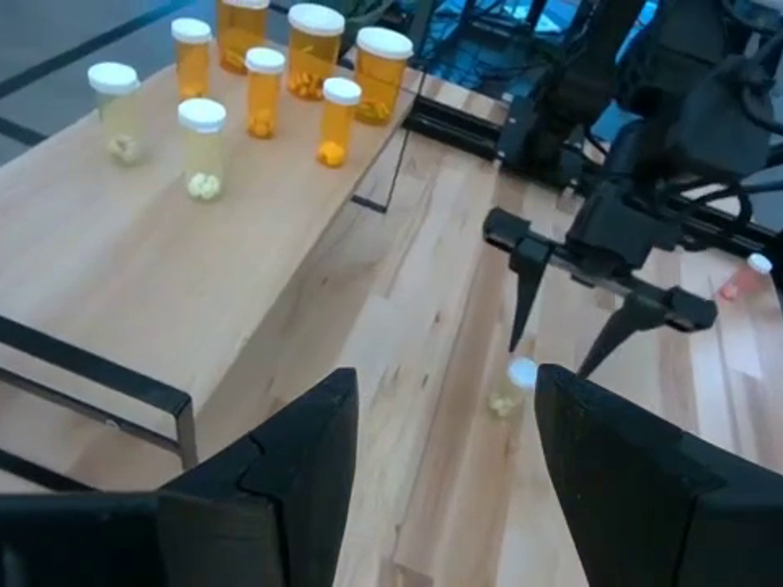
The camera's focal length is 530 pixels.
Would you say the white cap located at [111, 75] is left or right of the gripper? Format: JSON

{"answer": "left"}

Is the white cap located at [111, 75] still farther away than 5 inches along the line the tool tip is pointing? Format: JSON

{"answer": true}

